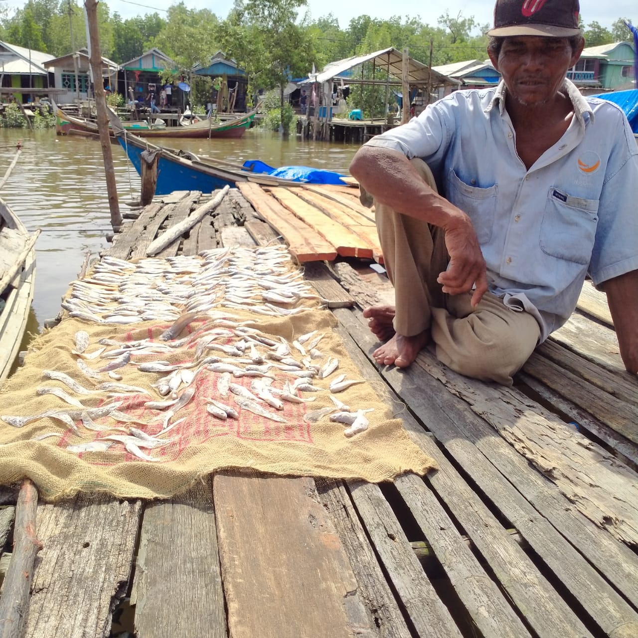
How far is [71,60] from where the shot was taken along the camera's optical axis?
45906 millimetres

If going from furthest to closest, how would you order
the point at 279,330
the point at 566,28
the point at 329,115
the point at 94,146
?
1. the point at 329,115
2. the point at 94,146
3. the point at 279,330
4. the point at 566,28

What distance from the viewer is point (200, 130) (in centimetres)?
3203

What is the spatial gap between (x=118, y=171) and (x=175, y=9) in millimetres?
69958

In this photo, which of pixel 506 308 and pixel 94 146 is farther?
pixel 94 146

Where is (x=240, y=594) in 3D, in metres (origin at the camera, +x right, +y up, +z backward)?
(-0.22, -0.78, -1.65)

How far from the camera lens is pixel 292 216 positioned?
25.1ft

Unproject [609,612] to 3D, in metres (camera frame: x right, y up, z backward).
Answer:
(0.81, -0.82, -1.64)

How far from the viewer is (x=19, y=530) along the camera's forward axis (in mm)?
1885

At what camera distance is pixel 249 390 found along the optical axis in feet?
9.49

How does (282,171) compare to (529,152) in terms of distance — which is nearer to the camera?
(529,152)

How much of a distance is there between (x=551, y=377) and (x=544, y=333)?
0.86ft

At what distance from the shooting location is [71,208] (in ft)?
47.7

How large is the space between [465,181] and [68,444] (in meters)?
2.38

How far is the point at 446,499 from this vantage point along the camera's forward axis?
220 centimetres

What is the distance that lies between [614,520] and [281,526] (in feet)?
3.73

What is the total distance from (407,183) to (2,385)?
2324 mm

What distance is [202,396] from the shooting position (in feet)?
9.20

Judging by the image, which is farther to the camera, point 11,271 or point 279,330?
point 11,271

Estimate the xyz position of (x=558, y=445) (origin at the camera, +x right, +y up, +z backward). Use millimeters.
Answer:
(1006, -531, -2465)

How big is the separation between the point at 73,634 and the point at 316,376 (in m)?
1.91

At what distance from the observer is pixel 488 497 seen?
2197 mm

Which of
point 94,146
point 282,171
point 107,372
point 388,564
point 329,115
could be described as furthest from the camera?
point 329,115
